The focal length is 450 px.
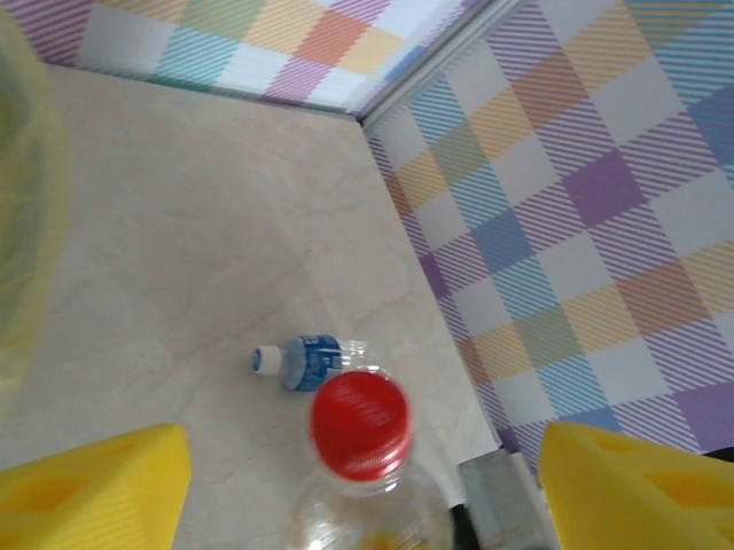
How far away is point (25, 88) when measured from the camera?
15.6cm

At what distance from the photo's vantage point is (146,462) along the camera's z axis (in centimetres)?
7.5

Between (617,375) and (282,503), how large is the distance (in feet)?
1.745

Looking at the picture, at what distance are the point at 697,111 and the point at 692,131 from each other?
2.4 centimetres

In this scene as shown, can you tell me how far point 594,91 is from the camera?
25.53 inches

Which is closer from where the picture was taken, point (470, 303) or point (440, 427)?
point (440, 427)

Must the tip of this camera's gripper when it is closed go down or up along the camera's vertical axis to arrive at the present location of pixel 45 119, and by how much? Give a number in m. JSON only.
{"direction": "up", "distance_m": 0.089}

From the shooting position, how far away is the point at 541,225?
0.725 m

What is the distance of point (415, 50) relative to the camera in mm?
766

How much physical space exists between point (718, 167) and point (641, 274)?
0.537 ft

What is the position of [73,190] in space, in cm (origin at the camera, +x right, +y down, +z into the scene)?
(-28.2, -8.4, 43.8)

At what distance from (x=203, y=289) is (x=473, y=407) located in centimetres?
47.4

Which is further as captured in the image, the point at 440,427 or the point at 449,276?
the point at 449,276

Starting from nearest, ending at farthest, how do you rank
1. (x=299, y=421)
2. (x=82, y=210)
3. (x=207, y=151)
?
(x=82, y=210) → (x=299, y=421) → (x=207, y=151)

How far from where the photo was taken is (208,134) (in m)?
0.584

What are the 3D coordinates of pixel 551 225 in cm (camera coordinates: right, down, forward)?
(30.4, -8.2, 71.5)

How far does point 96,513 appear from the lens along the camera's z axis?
0.062m

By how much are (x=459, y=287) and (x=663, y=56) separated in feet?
1.486

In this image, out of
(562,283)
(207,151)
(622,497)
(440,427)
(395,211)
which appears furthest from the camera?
(395,211)

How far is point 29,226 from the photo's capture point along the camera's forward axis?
0.459 feet

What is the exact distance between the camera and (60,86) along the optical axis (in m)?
0.471

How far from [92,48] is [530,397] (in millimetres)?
804

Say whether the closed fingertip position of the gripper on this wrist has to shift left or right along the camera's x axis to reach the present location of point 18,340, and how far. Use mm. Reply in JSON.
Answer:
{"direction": "left", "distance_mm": 99}

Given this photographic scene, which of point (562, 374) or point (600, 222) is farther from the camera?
point (562, 374)

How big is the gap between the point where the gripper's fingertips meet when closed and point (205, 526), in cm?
38.5

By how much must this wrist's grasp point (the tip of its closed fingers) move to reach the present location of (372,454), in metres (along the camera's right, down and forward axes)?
(0.002, 0.014, 0.033)

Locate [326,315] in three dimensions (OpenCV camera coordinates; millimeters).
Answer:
(-45, 52, 597)
